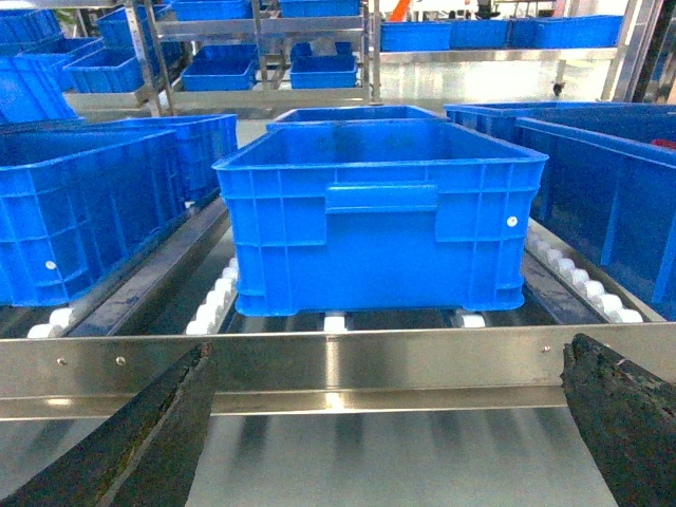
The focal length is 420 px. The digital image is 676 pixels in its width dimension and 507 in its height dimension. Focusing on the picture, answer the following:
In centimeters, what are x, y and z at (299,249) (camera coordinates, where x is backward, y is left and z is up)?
(-42.1, 4.5, 1.2)

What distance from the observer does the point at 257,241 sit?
415mm

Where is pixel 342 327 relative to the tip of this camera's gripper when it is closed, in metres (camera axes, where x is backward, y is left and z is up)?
(-0.344, 0.011, -0.047)

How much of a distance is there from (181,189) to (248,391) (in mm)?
551

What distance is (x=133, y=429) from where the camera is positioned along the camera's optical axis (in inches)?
2.80

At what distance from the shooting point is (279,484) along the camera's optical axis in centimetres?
64.2

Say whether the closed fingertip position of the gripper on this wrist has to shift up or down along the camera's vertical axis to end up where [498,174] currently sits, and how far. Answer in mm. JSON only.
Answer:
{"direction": "up", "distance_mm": 104}

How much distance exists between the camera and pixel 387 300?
44.8 cm

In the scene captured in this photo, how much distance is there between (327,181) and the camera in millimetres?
391

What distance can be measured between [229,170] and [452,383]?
0.296 metres

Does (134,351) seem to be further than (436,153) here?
No

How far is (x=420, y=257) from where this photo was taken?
42.6 cm

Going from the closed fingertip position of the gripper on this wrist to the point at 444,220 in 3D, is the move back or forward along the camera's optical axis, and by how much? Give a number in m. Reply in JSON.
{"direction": "forward", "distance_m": 0.308}

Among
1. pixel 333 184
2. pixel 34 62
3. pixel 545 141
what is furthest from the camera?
pixel 34 62

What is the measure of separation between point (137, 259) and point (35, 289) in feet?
0.573

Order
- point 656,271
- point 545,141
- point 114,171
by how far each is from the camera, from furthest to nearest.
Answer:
1. point 545,141
2. point 114,171
3. point 656,271

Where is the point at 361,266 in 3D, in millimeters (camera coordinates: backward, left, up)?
(-429, -17, -5)

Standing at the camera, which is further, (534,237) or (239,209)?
(534,237)

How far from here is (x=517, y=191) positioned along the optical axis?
39.8 centimetres

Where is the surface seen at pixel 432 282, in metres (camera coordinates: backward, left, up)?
(-0.439, -0.091, -0.021)

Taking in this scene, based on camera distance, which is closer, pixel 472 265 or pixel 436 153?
pixel 472 265

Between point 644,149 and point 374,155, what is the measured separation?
0.445 metres

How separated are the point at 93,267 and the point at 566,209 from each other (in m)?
0.672

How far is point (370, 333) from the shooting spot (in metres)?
0.386

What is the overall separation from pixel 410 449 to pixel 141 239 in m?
0.553

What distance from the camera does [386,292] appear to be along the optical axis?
44.3 centimetres

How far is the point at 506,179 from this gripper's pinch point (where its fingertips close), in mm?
341
